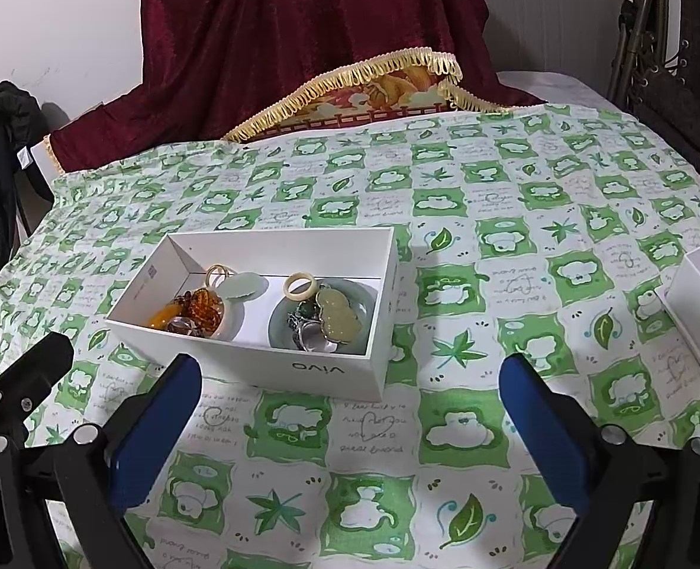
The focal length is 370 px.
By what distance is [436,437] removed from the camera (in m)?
0.17

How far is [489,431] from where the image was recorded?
16.4 cm

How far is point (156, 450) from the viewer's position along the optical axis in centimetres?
7.7

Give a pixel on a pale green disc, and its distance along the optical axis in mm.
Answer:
[245, 285], 268 mm

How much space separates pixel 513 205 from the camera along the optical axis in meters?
0.28

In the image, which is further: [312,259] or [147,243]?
[147,243]

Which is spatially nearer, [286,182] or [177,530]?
[177,530]

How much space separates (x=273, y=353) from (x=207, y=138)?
17.10 inches

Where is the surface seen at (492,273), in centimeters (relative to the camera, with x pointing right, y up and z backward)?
(9.7, 0.7, -23.4)

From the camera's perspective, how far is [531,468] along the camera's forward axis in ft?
0.47

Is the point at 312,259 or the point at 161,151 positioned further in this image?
the point at 161,151

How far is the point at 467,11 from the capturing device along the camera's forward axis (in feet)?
1.10

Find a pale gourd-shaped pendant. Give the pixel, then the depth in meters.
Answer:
(338,322), 0.218 meters

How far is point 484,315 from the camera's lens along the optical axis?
21.3 centimetres

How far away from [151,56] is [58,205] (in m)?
0.37

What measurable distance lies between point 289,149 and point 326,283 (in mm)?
252

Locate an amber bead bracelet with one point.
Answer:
(202, 311)

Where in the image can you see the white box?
[258, 343]

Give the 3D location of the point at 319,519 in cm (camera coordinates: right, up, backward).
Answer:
(-1.5, -11.4, -14.9)

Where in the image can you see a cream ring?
(301, 285)

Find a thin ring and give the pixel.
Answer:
(218, 275)

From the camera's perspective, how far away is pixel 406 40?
14.54 inches

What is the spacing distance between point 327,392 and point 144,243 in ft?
0.90
